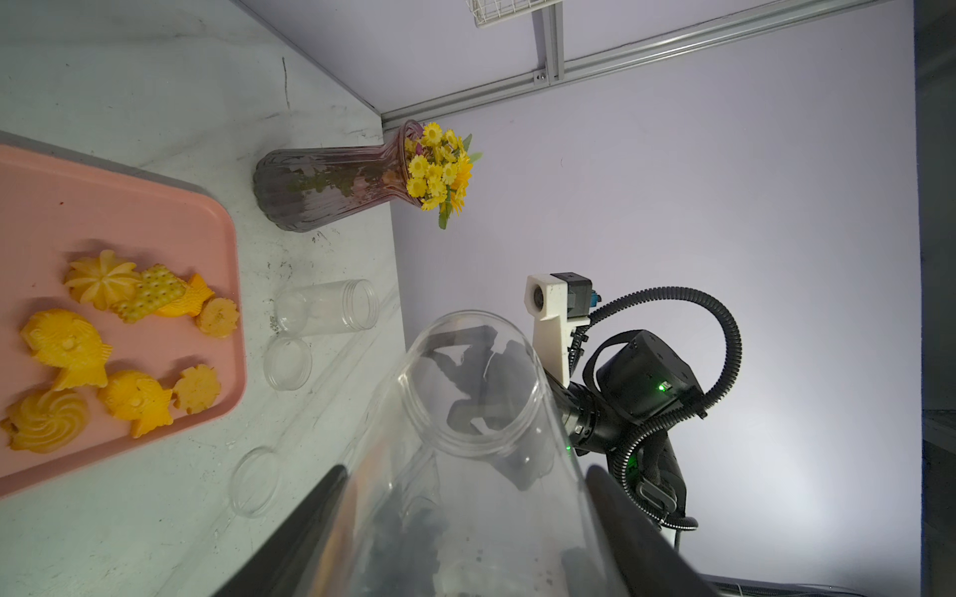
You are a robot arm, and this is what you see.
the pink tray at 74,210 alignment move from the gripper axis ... left 31.4 centimetres and up 2.4 centimetres
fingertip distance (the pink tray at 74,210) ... 37.5 centimetres
